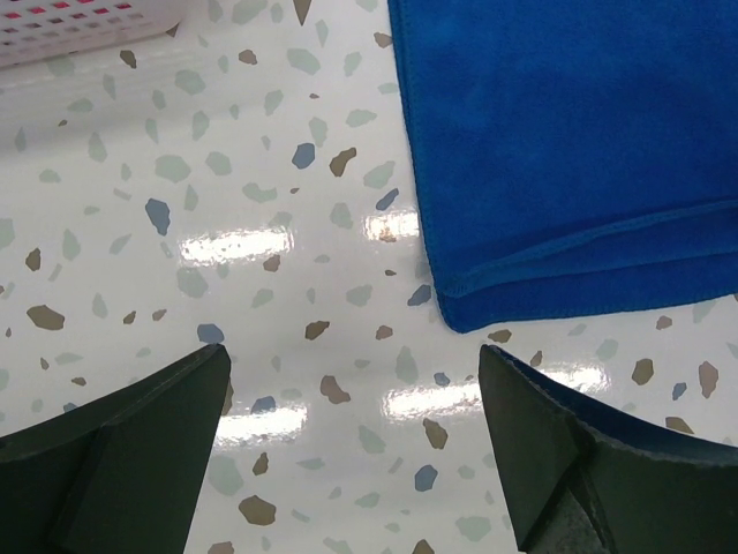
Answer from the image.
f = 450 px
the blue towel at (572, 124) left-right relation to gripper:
Right
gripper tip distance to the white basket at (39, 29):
0.22 m
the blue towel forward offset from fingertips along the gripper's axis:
0.16 m
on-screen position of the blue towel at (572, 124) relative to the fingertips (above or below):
Above
